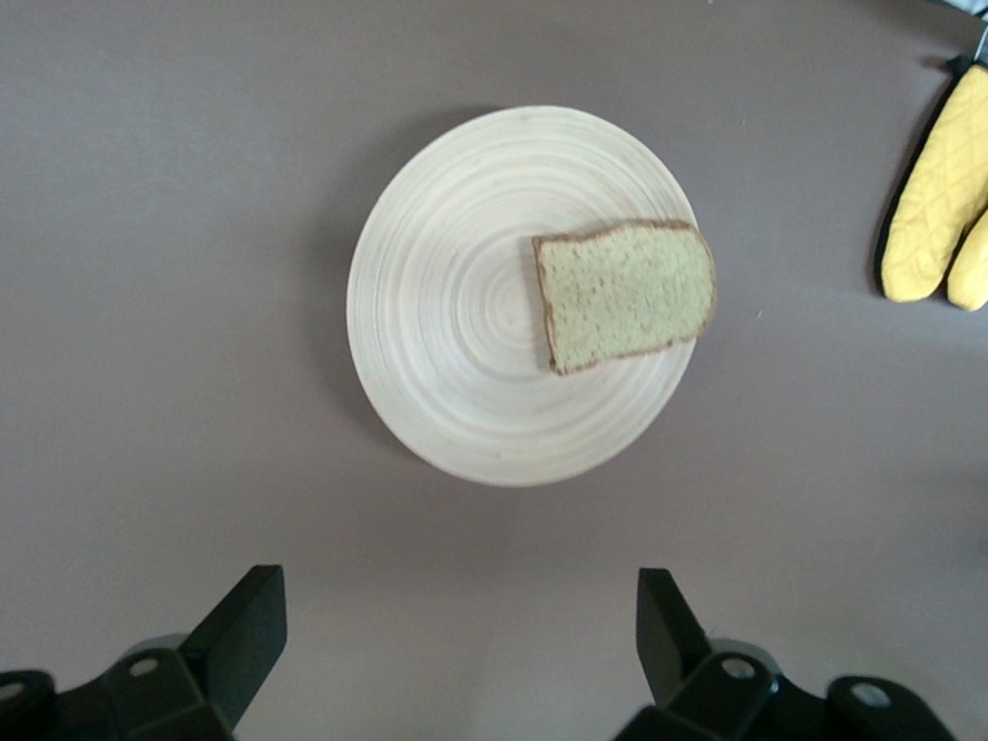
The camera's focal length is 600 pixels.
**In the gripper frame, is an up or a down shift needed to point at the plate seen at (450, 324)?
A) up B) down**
A

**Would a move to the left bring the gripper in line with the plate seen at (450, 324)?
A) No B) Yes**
B

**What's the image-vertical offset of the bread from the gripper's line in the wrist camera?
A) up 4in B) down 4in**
A

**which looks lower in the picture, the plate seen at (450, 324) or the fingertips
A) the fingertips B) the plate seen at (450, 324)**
A

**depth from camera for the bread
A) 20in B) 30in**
A

